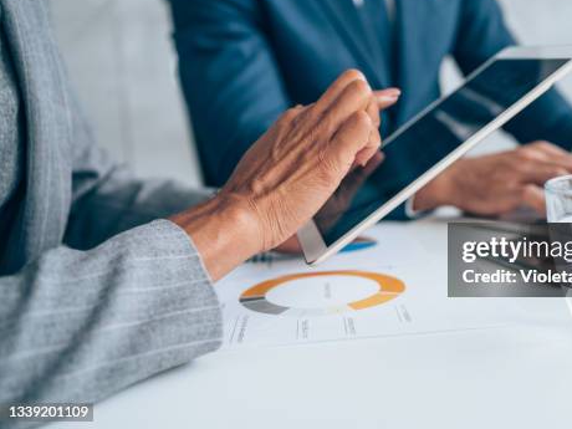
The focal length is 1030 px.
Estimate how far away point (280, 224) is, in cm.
65.5
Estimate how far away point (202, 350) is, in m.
0.59
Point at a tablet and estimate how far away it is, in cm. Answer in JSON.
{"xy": [437, 142], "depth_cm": 73.5}
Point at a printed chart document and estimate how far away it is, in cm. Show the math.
Pixel: (356, 296)
Edges: (221, 301), (562, 301)
Size in the image = 562 - 221 = 341 px
Real size ≈ 22.5 cm
Distance = focal length * real size / size in the image = 1030 * 22.5 / 341 = 68.0 cm
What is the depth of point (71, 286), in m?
0.57
